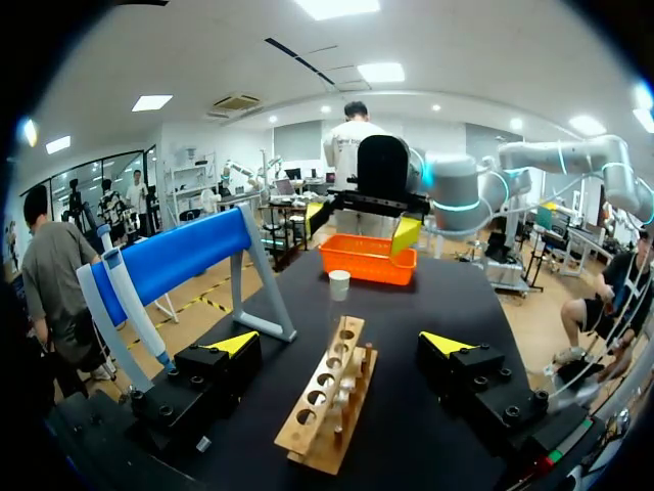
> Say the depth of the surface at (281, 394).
It's about 0.296 m away.
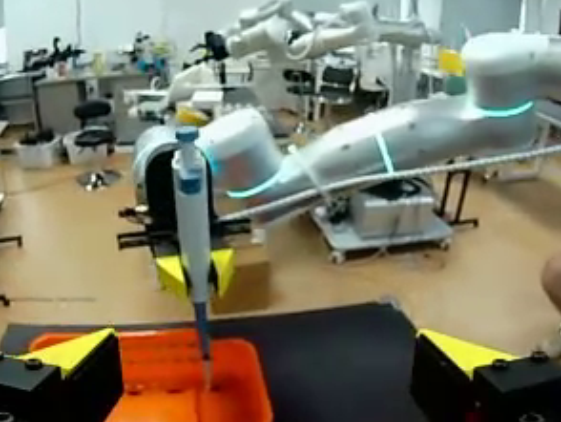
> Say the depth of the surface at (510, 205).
It's about 2.930 m away.
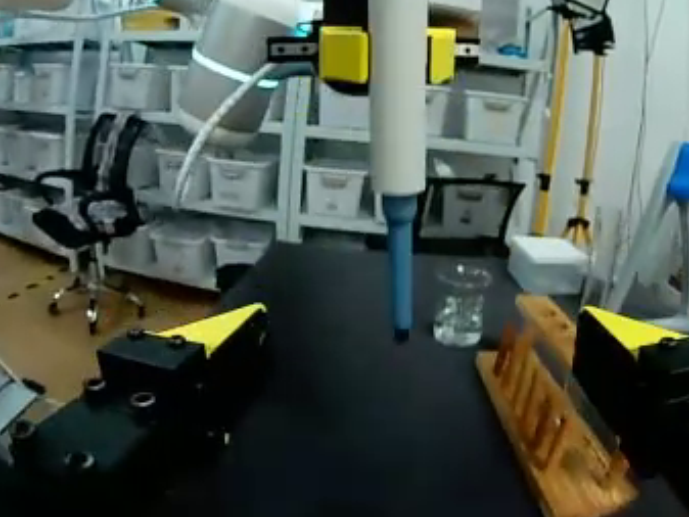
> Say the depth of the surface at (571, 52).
It's about 2.051 m away.
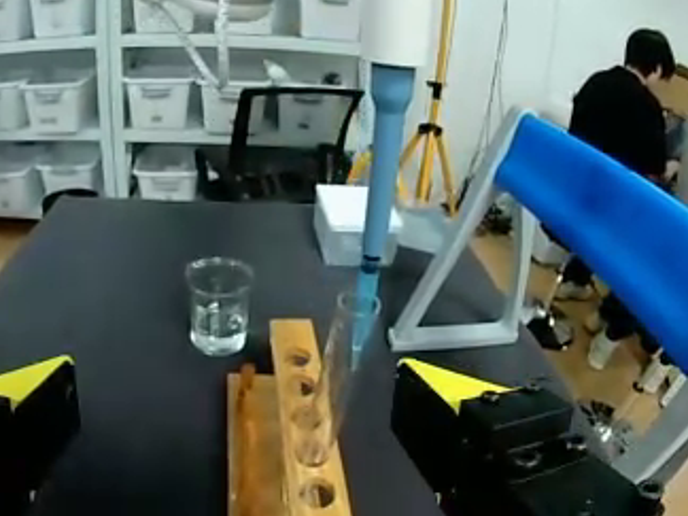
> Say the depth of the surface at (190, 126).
It's about 1.762 m away.
